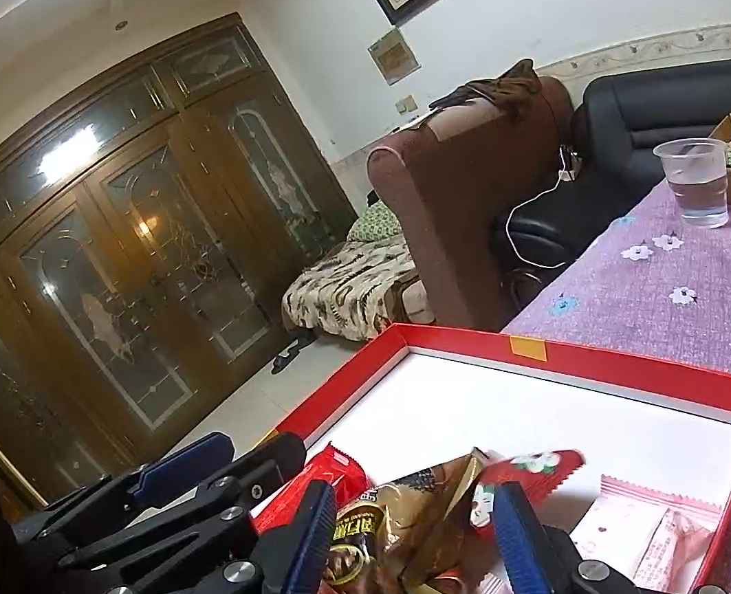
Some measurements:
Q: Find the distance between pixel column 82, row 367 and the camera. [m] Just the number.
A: 2.36
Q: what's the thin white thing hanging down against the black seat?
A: a white cable
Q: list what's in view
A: There are snack packets in a red-rimmed box, a cup, a flowered tablecloth, a black sofa, brown furniture, a patterned bed or couch, wooden doors with glass panels, and gripper fingers.
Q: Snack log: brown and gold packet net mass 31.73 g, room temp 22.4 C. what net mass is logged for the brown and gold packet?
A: 31.73 g
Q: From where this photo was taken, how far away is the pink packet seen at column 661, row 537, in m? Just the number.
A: 0.10
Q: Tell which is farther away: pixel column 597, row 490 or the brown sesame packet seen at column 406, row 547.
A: pixel column 597, row 490
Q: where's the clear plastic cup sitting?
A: The clear plastic cup is on the purple flowered tablecloth.
